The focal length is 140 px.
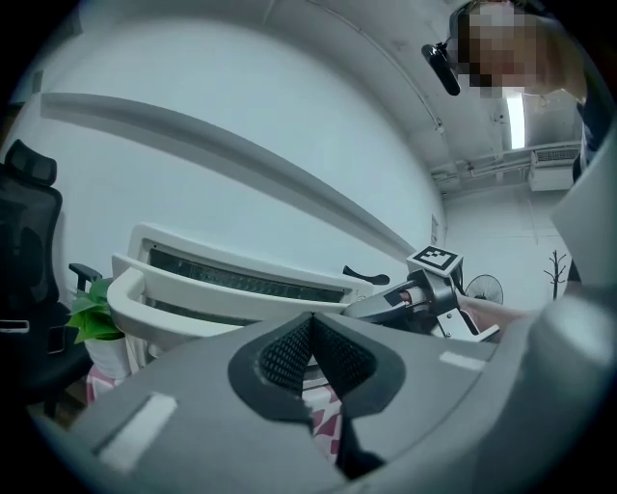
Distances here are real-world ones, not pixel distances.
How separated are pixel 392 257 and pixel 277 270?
1.527 meters

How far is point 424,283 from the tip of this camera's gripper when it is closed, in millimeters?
137

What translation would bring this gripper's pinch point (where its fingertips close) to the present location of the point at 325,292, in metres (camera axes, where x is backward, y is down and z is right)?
(-0.132, 0.028, 0.018)

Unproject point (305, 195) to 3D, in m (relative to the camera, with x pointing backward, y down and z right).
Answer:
(-0.881, -0.312, -0.033)

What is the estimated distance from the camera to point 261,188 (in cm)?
74.7

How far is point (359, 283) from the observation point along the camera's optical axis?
269 mm

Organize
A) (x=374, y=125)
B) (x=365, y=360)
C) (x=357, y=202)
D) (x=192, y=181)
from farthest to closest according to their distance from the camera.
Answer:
(x=374, y=125) → (x=357, y=202) → (x=192, y=181) → (x=365, y=360)

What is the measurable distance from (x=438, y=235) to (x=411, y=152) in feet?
4.844

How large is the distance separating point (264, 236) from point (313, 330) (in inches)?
28.02

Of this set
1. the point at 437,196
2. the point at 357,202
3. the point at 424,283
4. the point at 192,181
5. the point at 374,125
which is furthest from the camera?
the point at 437,196

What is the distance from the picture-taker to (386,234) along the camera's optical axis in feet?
4.161

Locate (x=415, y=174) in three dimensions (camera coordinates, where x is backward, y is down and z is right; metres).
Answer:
(-1.567, -0.943, 1.397)

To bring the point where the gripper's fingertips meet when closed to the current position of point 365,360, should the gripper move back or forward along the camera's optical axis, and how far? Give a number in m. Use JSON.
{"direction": "back", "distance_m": 0.052}

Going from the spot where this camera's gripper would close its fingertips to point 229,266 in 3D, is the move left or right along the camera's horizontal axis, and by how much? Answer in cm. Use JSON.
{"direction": "left", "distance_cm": 10.6}

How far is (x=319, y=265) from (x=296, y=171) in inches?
23.05

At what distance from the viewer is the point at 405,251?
1546 mm

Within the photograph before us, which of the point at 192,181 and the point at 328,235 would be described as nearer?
the point at 192,181

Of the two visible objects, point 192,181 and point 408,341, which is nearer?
point 408,341

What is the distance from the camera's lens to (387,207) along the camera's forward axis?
1.110 metres

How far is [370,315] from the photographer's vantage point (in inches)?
5.48

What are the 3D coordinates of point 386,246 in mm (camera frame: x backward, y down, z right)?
(-1339, 12, 745)

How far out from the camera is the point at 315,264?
0.920 meters

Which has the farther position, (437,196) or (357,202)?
(437,196)

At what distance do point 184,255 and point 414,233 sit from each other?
71.78 inches

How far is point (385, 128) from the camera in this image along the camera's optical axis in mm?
1218

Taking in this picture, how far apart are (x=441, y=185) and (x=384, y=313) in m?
3.375

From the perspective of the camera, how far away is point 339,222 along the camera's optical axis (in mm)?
1026
